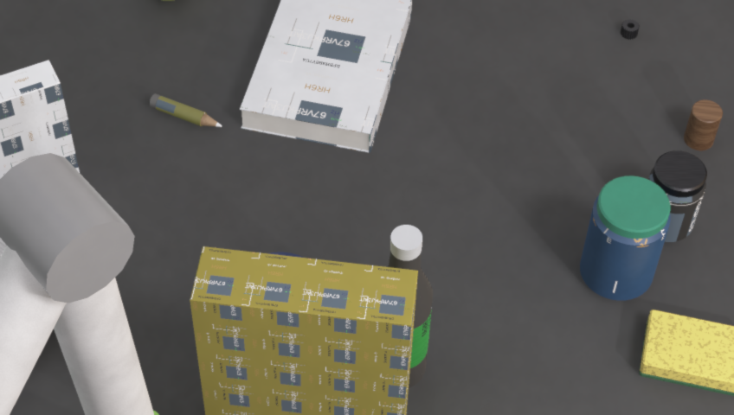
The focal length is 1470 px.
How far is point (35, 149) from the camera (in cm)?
163.4
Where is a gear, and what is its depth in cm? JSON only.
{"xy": [629, 29], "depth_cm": 186.4}
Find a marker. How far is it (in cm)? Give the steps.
Pixel: (182, 111)
Edges: (151, 99), (220, 125)
Size in the image = sqrt((220 - 151)^2 + (125 - 99)^2) = 74 px
True size: about 9.2 cm
Distance = focal length * true size / size in the image = 1470 * 9.2 / 74 = 182.8 cm
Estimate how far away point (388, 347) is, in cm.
129.4
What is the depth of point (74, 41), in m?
1.852
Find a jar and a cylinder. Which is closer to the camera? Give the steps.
Jar: pixel (625, 238), depth: about 153.9 cm
Cylinder: pixel (703, 124), depth: about 172.6 cm
Comparison: 153.9 < 172.6
Closer: jar
